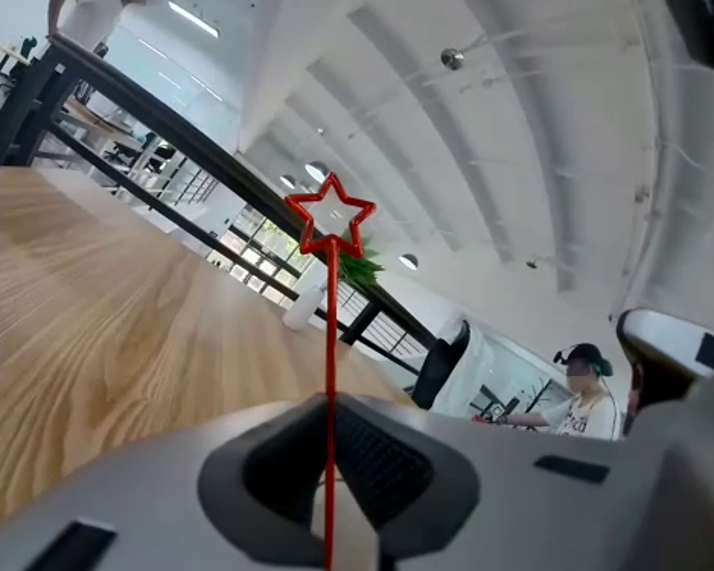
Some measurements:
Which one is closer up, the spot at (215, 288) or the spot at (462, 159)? the spot at (215, 288)
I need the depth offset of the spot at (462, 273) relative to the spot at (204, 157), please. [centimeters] 539 cm
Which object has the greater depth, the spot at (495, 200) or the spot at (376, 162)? the spot at (376, 162)
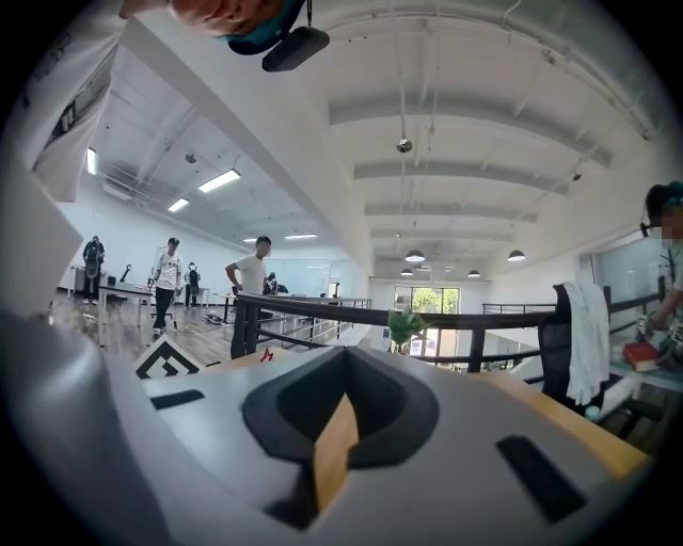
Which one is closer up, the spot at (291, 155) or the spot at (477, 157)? the spot at (291, 155)
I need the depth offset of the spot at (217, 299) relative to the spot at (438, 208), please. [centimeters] 189 cm
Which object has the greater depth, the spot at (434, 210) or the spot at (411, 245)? the spot at (411, 245)
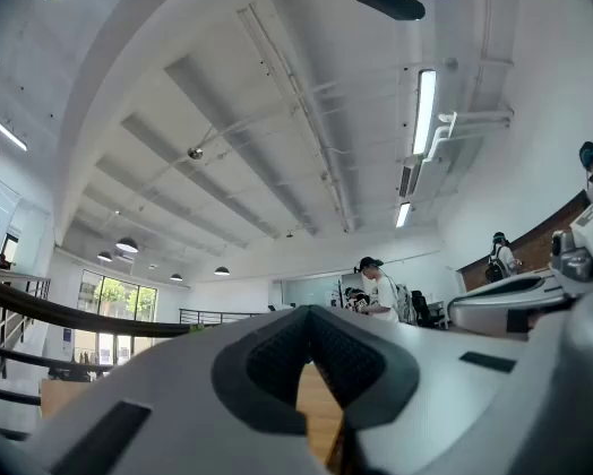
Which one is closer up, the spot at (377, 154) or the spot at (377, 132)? the spot at (377, 132)
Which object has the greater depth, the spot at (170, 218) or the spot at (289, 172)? the spot at (170, 218)
